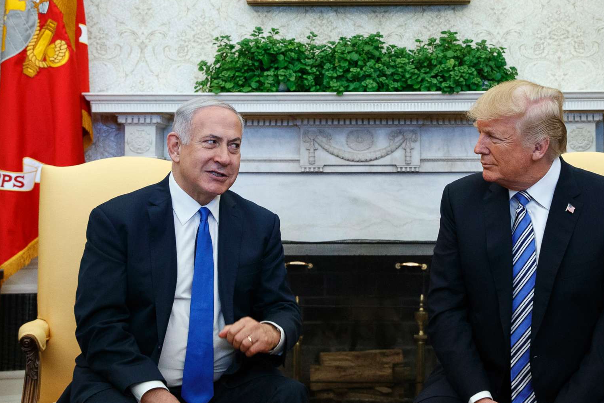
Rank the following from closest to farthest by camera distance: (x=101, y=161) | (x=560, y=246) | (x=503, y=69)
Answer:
(x=560, y=246)
(x=101, y=161)
(x=503, y=69)

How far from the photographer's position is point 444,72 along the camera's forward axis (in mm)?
3998

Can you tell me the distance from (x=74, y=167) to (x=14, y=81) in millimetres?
1472

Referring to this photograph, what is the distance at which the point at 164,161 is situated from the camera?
296 centimetres

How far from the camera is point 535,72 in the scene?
431 centimetres

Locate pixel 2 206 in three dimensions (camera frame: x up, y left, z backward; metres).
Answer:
(-0.02, 1.54, -4.13)

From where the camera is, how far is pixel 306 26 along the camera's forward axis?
4455mm

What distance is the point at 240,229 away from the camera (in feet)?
8.38

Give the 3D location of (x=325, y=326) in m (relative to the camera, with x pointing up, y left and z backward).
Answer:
(-0.64, -0.13, -4.05)

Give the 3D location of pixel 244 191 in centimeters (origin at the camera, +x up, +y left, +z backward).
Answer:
(6, 32, -432)

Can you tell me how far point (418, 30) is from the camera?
14.4ft

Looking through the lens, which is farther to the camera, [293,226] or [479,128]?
[293,226]

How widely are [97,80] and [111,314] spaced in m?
2.52

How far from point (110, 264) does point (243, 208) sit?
46 centimetres

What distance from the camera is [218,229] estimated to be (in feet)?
8.26

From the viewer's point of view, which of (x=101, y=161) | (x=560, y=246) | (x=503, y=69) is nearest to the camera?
(x=560, y=246)

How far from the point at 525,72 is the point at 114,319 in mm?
2905

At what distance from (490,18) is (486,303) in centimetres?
248

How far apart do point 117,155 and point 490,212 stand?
2.78 metres

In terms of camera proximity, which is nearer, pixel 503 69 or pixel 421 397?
pixel 421 397

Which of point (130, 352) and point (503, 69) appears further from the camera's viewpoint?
point (503, 69)

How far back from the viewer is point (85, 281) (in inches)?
94.9

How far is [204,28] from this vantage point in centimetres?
451
